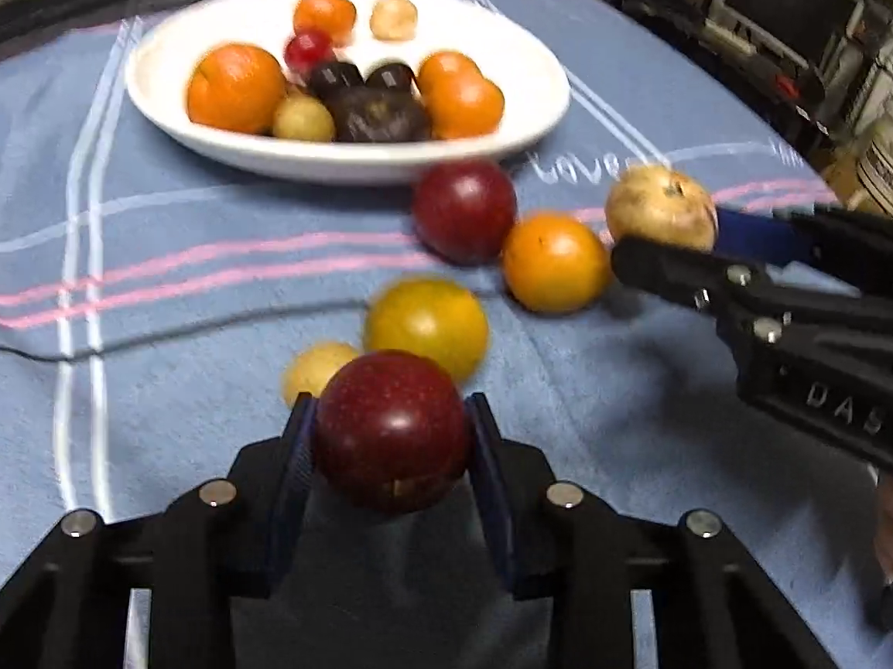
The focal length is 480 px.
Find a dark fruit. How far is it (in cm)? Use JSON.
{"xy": [391, 435], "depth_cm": 9.2}
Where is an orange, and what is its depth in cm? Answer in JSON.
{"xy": [236, 87], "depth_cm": 16.9}
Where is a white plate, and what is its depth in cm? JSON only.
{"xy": [533, 83], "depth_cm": 25.9}
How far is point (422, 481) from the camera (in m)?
0.093
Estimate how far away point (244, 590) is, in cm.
6.3
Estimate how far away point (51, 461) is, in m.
0.116
